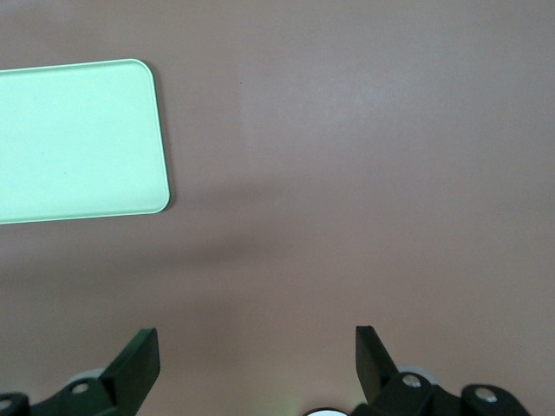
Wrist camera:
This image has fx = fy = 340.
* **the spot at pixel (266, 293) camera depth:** 64 centimetres
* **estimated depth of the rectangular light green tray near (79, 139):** 59 centimetres
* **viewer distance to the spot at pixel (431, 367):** 66 centimetres
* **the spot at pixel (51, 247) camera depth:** 64 centimetres
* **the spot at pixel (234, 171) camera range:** 60 centimetres
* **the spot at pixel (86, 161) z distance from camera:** 60 centimetres
